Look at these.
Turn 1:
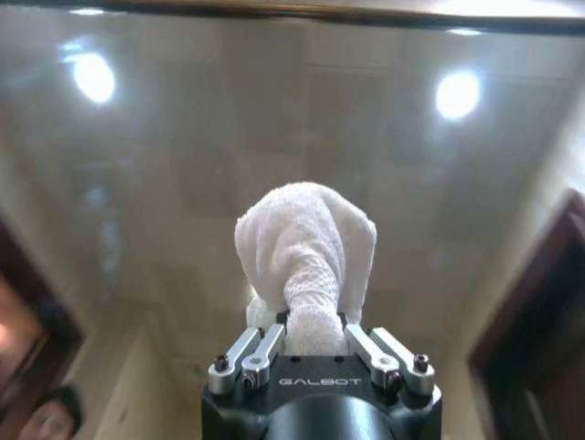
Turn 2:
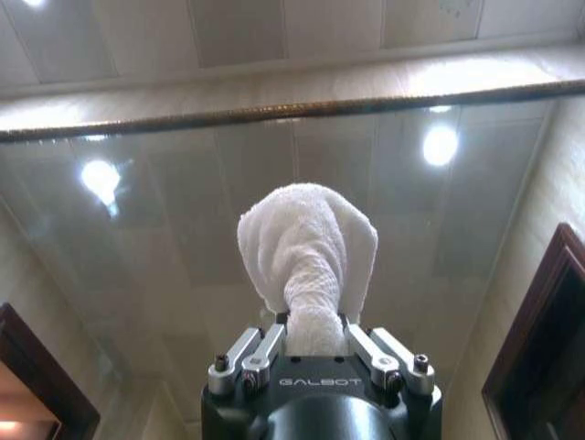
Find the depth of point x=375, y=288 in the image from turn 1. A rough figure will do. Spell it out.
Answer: One hundred fifty-six centimetres.
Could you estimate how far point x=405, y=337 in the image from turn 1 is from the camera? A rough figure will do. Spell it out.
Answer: One hundred seventy-six centimetres.
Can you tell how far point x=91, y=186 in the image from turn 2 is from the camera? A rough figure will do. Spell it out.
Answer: One hundred twenty-three centimetres.
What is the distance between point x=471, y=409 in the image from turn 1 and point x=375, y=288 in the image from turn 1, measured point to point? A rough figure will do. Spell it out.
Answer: Sixty-two centimetres.
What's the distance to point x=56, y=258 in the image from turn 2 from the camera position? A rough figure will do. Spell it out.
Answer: One hundred forty-six centimetres.
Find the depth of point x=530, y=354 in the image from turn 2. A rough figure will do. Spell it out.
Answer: One hundred fourteen centimetres.
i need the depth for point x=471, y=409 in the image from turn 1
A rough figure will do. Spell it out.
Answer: One hundred forty-three centimetres.
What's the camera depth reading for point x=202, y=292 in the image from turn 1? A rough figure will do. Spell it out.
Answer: One hundred seventy-seven centimetres.
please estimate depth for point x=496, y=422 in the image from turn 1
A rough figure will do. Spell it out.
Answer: One hundred twenty-four centimetres.
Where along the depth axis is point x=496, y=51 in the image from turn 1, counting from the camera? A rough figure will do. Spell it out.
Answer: Ninety centimetres.
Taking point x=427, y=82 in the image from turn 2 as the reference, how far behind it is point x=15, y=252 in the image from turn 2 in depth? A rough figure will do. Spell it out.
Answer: Sixty-three centimetres.
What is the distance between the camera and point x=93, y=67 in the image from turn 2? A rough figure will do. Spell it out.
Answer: Ninety-seven centimetres.
